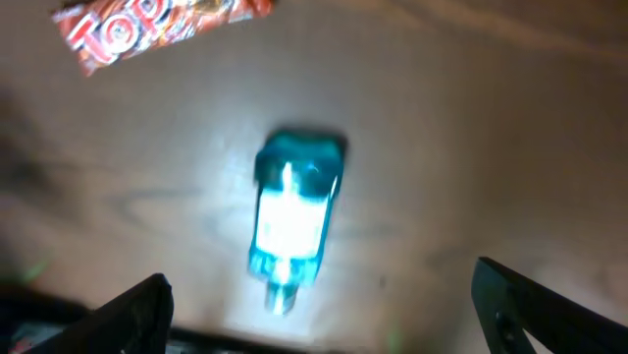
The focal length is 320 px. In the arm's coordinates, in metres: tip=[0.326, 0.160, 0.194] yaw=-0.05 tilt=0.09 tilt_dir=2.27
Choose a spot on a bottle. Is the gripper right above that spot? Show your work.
Bottle: at (299, 160)
Where the gripper would land: (326, 134)
Offset right in the picture: about -0.022 m
Offset up in the picture: about -0.017 m
Picture right, in the arm's axes = (cos(yaw), sin(yaw)) = (cos(-0.05), sin(-0.05)) = (0.999, -0.050)
Picture up, in the arm's axes = (-sin(yaw), cos(yaw)) = (0.050, 0.999)
Move = offset right * picture right + offset up * picture up = -0.022 * (0.999, -0.050) + (-0.017) * (0.050, 0.999) = (-0.023, -0.016) m
Target = tip + move = (0.326, 0.160) + (-0.023, -0.016) = (0.303, 0.144) m
Length of the move = sqrt((-0.023)^2 + (-0.016)^2) = 0.028 m
Lined up (within 0.02 m)? 0.028 >= 0.02, so no
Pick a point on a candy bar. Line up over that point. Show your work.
Candy bar: at (112, 29)
Where the gripper would land: (326, 134)
Offset right in the picture: about -0.164 m
Offset up in the picture: about 0.086 m
Picture right, in the arm's axes = (cos(yaw), sin(yaw)) = (cos(-0.05), sin(-0.05)) = (0.999, -0.050)
Picture up, in the arm's axes = (-sin(yaw), cos(yaw)) = (0.050, 0.999)
Move = offset right * picture right + offset up * picture up = -0.164 * (0.999, -0.050) + 0.086 * (0.050, 0.999) = (-0.160, 0.094) m
Target = tip + move = (0.326, 0.160) + (-0.160, 0.094) = (0.166, 0.254) m
Length of the move = sqrt((-0.160)^2 + 0.094^2) = 0.186 m
Lined up to begin with (within 0.02 m)? 0.186 >= 0.02, so no
